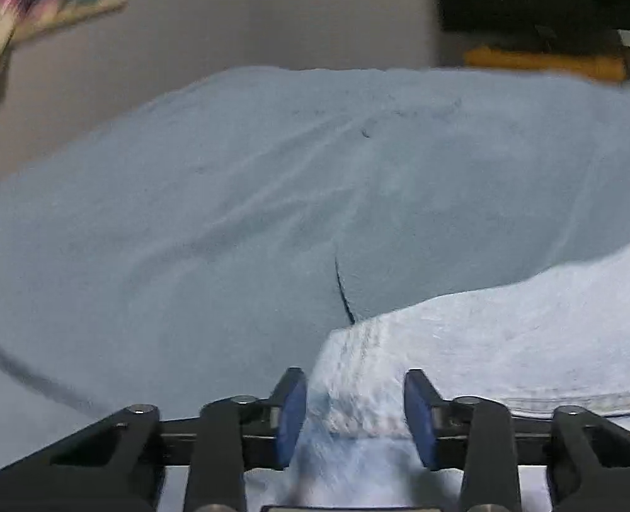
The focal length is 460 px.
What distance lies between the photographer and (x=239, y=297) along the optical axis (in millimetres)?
342

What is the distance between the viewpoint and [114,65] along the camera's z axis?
6.132 feet

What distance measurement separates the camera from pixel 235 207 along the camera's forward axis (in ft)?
1.52

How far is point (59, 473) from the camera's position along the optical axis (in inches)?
2.53

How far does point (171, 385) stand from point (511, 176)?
35.6 centimetres

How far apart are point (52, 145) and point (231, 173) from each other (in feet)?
5.45

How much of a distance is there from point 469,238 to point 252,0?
2089 millimetres

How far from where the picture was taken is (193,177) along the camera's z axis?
543mm

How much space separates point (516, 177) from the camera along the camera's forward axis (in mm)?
431

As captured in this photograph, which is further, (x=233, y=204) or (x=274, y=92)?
(x=274, y=92)

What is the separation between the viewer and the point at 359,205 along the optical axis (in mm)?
426

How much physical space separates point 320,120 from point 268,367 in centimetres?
43.3

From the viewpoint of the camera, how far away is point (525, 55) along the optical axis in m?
1.37

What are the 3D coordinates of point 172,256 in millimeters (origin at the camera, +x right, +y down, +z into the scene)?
(-124, -1, 404)

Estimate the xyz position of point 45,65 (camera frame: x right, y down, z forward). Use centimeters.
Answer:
(-112.9, -79.4, 164.9)

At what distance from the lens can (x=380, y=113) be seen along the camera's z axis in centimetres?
62.2

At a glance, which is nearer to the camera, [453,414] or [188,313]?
[453,414]

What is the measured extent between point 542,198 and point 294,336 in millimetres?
258

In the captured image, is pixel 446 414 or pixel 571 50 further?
pixel 571 50

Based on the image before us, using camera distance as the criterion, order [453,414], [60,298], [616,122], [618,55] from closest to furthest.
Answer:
[453,414] → [60,298] → [616,122] → [618,55]

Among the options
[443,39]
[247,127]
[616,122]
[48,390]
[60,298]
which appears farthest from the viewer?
[443,39]

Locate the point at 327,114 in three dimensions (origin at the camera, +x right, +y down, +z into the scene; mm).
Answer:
(15, -196, 648)

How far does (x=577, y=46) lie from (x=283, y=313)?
150.9 cm
